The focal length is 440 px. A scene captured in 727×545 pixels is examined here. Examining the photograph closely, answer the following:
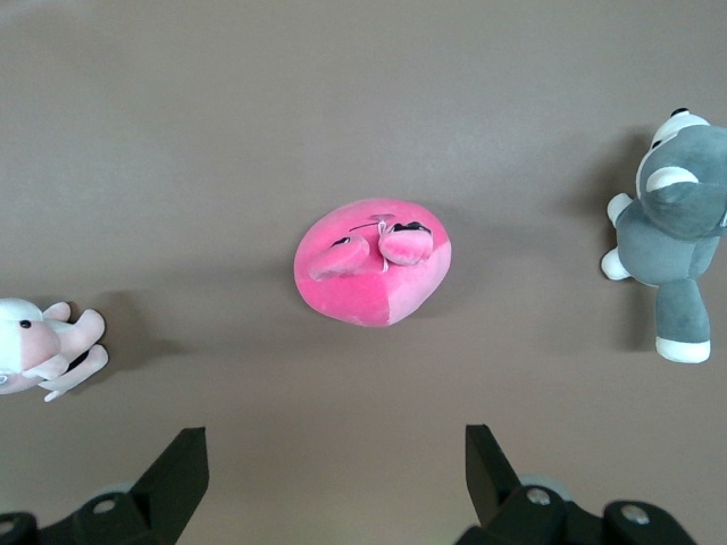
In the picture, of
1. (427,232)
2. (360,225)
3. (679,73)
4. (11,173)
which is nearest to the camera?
(427,232)

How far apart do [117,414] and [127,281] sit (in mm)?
214

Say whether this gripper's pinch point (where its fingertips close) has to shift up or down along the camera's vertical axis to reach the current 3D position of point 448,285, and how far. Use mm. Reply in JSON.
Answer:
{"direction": "up", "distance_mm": 44}

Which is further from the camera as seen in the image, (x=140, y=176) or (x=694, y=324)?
(x=140, y=176)

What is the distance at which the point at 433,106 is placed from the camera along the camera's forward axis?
56.6 centimetres

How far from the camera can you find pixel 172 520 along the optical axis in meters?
0.12

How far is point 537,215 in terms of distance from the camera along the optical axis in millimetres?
579

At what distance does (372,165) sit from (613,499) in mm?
593

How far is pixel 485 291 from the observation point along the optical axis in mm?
601

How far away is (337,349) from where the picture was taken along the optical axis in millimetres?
629

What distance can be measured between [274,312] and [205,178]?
0.21 m

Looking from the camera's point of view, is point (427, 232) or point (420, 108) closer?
point (427, 232)

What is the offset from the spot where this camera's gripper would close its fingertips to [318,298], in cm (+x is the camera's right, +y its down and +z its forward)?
(-4.3, -3.3, 33.8)

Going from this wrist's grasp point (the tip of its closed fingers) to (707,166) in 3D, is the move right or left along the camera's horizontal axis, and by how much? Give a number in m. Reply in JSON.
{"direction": "right", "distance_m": 0.336}

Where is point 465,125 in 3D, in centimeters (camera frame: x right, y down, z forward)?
(12.8, -19.3, 56.7)

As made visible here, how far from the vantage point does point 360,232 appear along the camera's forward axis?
461 mm

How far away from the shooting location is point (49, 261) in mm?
639

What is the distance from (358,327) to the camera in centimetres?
62.2

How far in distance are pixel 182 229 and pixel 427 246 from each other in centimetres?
37.8

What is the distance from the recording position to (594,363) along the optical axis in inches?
23.85

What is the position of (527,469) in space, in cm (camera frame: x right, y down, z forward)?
(23.6, 28.6, 63.8)

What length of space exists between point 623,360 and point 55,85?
86.7cm

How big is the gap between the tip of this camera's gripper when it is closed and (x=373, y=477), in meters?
0.55

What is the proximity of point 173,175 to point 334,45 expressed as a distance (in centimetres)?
27.9

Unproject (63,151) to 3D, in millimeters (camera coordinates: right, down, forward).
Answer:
(-425, -172, 610)

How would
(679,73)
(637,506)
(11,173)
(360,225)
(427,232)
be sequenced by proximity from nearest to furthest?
(637,506) → (427,232) → (360,225) → (679,73) → (11,173)

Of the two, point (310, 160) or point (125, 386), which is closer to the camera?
point (310, 160)
